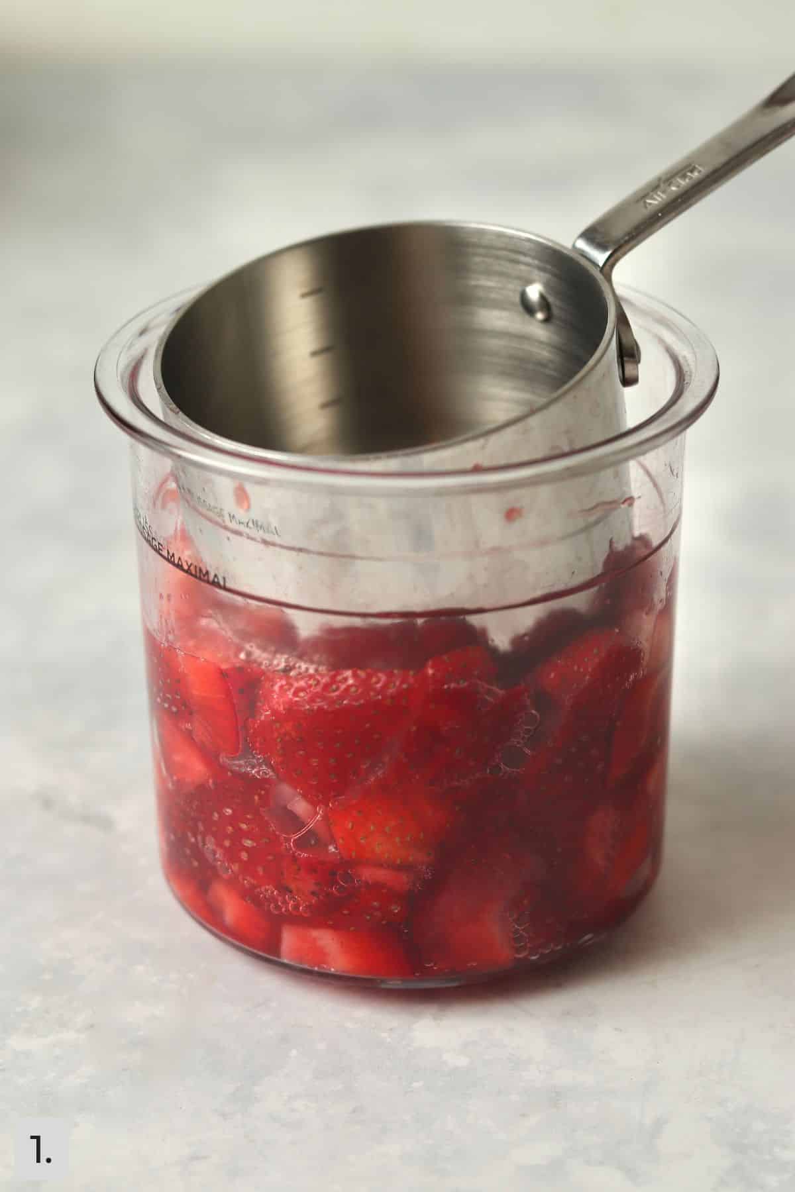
Input: Distance of the sliced strawberry seen at (330,726) from the lens? Measure in m.
Output: 0.439 metres
Input: Estimate how far the sliced strawberry seen at (330,726) lies from the clear plastic container seen at (411,679) in the physical scene. Measure in m.
Output: 0.016 metres
Input: Give the depth of the clear plastic container relative to the camera. Measure in m.
Output: 0.435 metres
Input: 0.7 metres: is the surface at (536,573) farther than that from the camera?
Output: no
Input: Distance of the surface at (293,534) from the lens? Measure in m.
Output: 0.434 metres
Input: How far does the surface at (413,938) lie from the point of view of this shot? Measure in m.
Output: 0.455 metres
